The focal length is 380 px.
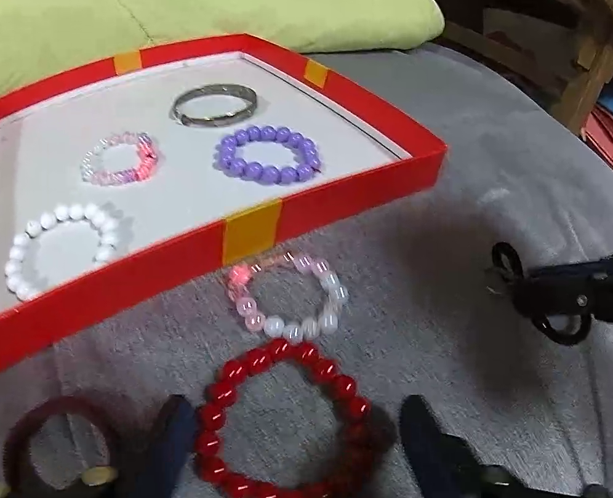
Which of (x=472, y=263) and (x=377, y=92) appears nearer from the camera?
(x=472, y=263)

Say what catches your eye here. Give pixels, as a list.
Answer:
- purple bead bracelet (268,155)
- dark red band (59,438)
- small pink bracelet (121,160)
- pale pink bracelet (289,297)
- metal bangle (214,105)
- red bead bracelet (286,428)

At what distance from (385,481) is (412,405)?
0.031 metres

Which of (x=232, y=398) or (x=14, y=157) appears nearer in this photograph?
(x=232, y=398)

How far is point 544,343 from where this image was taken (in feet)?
0.517

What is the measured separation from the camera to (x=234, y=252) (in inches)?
6.33

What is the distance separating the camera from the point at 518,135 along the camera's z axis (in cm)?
34.1

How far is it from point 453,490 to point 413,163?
0.163 meters

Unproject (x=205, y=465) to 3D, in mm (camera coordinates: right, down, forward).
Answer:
(-32, 68, 103)

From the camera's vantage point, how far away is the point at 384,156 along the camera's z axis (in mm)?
238

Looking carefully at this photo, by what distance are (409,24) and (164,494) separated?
0.547m

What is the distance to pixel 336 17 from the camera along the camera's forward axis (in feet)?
1.271

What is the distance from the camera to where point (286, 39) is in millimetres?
373

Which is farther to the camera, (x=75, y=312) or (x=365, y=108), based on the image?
(x=365, y=108)

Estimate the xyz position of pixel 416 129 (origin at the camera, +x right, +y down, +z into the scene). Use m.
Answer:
(0.069, -0.076, 0.222)

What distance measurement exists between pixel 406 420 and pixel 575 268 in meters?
0.121

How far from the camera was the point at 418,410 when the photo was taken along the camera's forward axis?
10.1 centimetres

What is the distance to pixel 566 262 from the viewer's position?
0.202 metres
